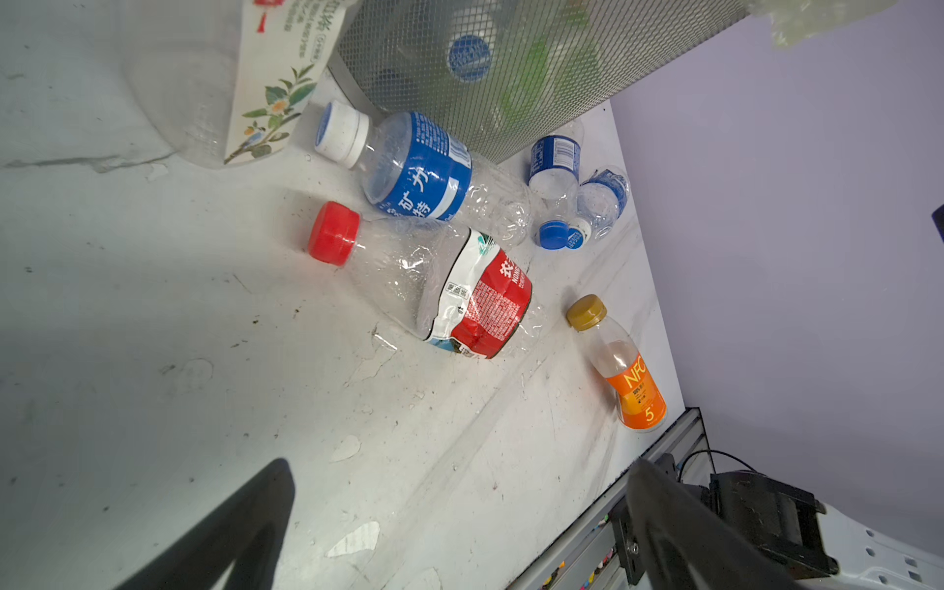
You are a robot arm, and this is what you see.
the orange-labelled bottle at (x=607, y=347) real width:
4.9 cm.
the red label at (x=499, y=300) depth from viewpoint:
22.8 cm.
required jaw opening for the red label at (x=499, y=300):
3.8 cm.
bigger in real life the red label at (x=499, y=300) or the orange-labelled bottle at (x=607, y=347):
The orange-labelled bottle.
the blue-labelled bottle at (x=418, y=168)-the orange-labelled bottle at (x=607, y=347) closer to camera:
The blue-labelled bottle.
spatial distance the orange-labelled bottle at (x=607, y=347) to the blue-labelled bottle at (x=418, y=168):
27.1 cm.
